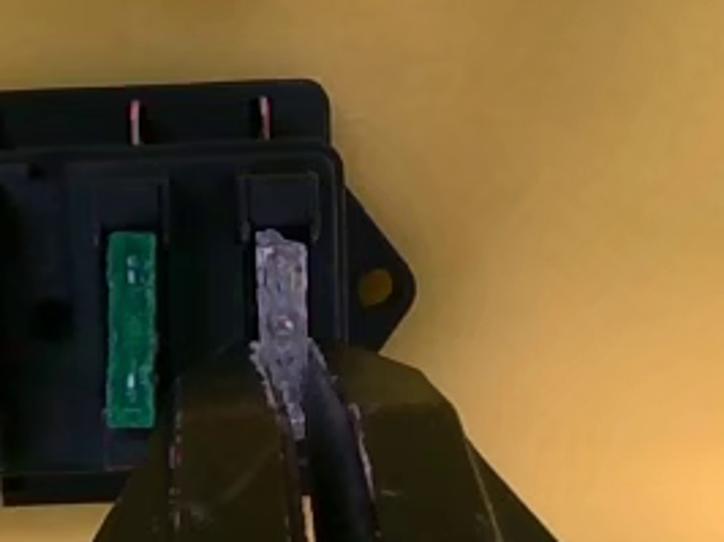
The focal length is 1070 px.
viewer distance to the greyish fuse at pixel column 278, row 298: 11.0 centimetres.
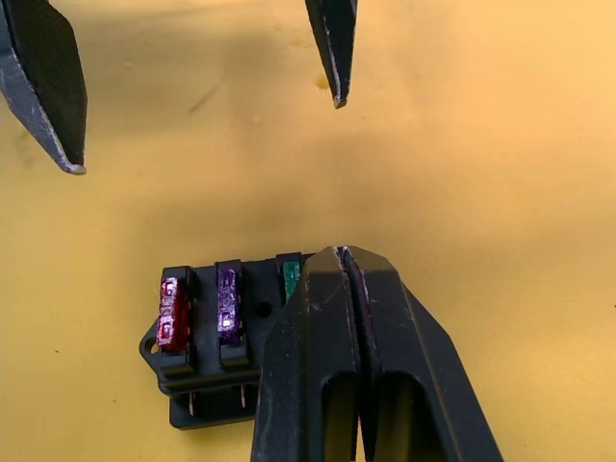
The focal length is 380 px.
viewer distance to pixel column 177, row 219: 14.6 centimetres.
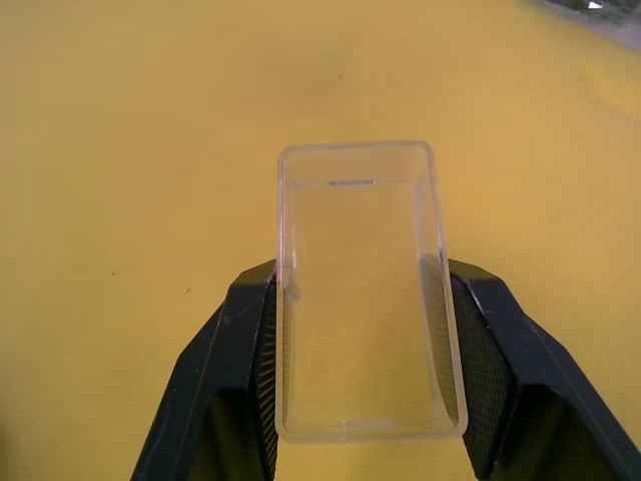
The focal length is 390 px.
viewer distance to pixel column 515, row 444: 6.2 centimetres.
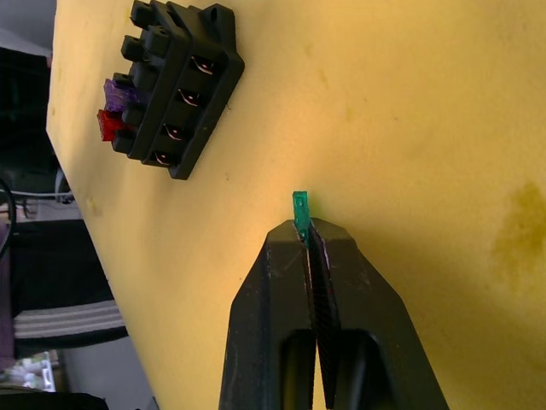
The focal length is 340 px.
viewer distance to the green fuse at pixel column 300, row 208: 9.9 centimetres.
